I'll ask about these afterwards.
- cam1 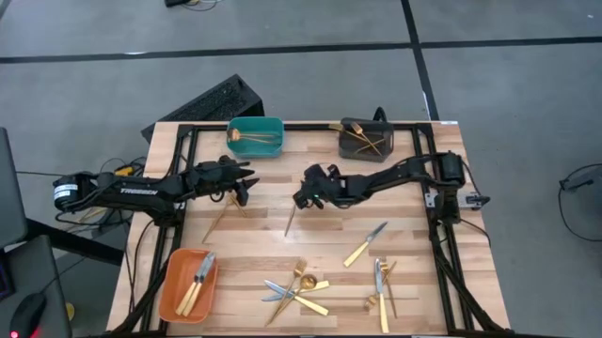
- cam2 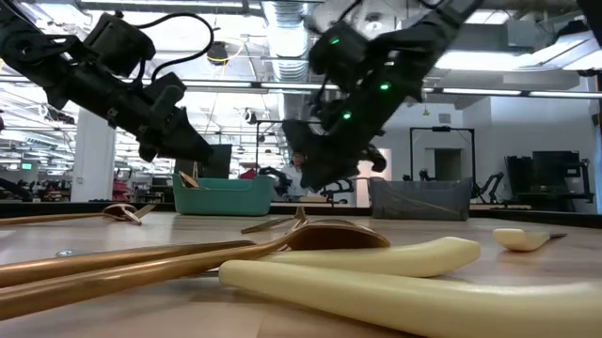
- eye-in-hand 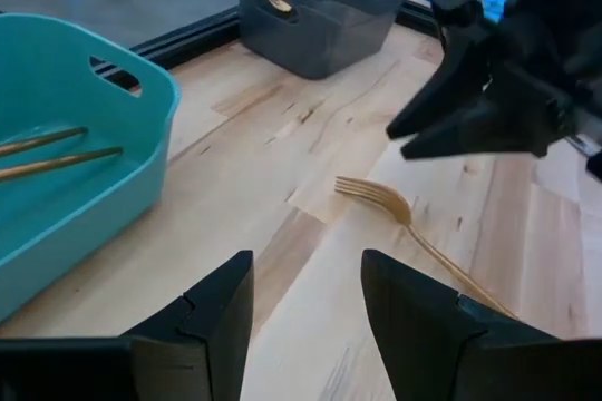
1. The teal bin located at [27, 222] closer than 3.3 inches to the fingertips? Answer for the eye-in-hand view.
No
